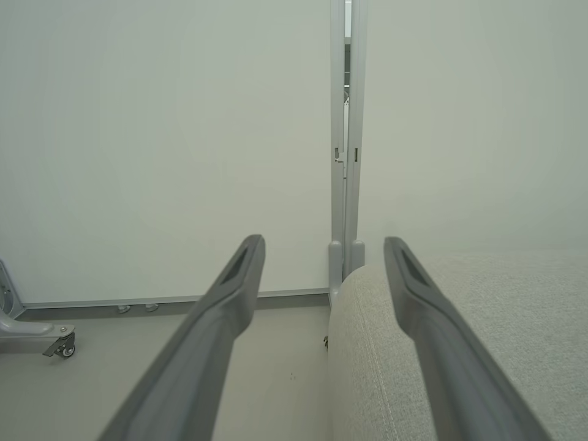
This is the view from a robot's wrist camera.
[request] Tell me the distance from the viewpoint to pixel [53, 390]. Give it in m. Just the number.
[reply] 0.719
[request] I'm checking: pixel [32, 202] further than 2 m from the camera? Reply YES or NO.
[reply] NO
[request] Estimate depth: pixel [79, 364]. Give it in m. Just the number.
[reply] 0.791
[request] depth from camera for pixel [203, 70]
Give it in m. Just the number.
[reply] 0.705
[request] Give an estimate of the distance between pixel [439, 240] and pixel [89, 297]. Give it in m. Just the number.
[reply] 1.050
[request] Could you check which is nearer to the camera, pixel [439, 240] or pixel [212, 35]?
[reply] pixel [212, 35]
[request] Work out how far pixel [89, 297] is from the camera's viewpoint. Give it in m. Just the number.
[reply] 0.911
